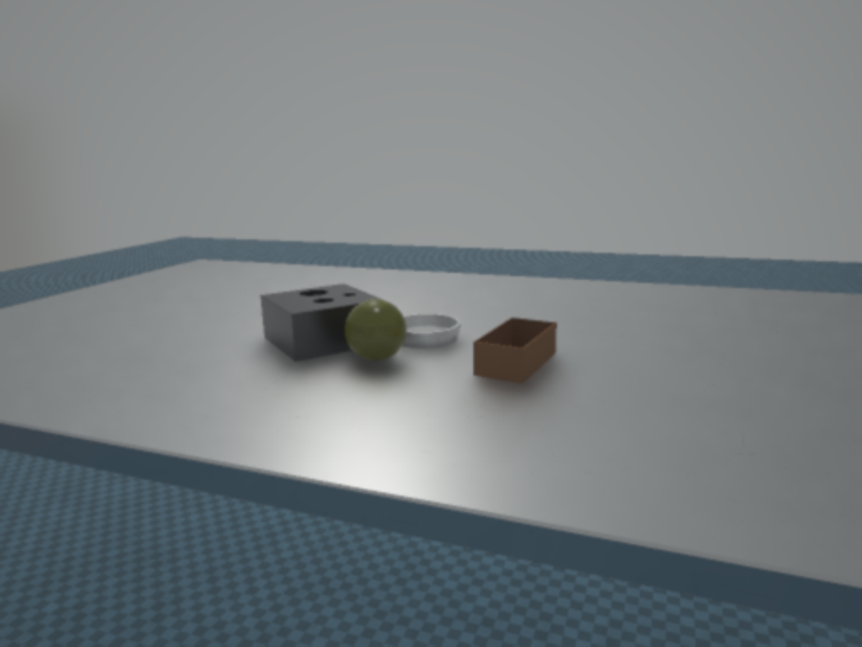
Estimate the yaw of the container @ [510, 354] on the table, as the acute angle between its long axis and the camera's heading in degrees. 29
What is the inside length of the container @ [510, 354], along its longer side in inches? 3.9
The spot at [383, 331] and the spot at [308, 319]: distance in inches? 3.6
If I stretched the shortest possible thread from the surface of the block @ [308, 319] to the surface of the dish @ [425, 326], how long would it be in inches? 0.3
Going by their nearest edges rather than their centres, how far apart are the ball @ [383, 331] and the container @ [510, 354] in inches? 3.2
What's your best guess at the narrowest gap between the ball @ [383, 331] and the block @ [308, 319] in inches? 0.4
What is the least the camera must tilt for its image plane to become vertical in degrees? 16
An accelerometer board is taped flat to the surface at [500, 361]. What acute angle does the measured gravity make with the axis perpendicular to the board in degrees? 90
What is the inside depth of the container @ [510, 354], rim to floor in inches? 1.3
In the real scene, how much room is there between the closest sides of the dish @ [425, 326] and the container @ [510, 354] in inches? 2.5
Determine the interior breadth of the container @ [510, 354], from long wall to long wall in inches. 2.0
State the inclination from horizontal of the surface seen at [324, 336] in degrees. 90
